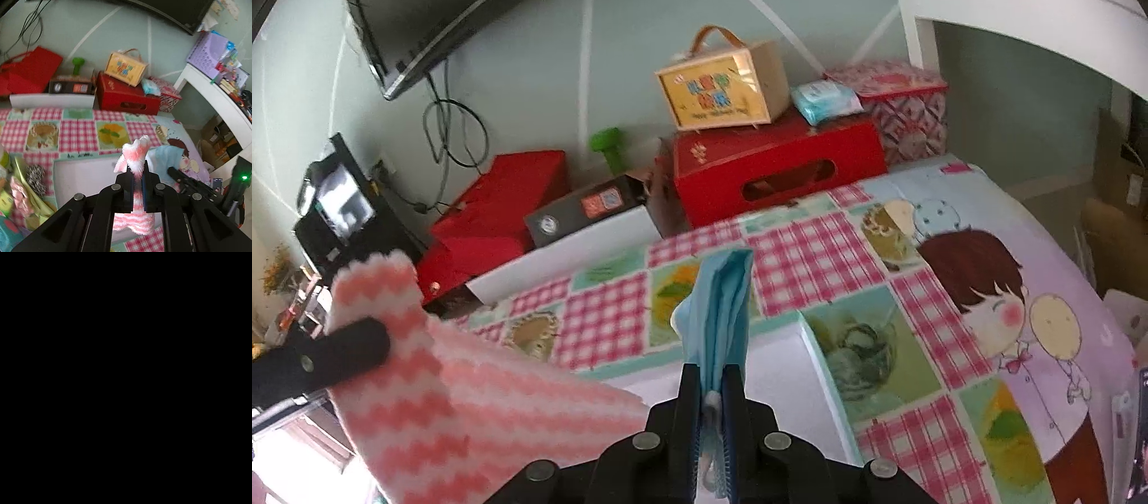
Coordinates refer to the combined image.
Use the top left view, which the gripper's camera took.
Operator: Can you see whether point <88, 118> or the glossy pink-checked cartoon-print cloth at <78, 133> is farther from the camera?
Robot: The farther one is point <88, 118>.
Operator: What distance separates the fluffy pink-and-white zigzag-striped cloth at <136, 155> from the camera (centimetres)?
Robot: Its depth is about 9.7 centimetres.
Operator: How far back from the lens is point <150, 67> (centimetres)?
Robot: I'd estimate 74.1 centimetres.
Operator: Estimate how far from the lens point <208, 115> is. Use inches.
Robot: Maybe 53.5 inches.
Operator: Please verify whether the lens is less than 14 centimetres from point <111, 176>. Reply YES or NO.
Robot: NO
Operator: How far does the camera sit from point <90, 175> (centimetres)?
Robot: The depth is 28.3 centimetres.
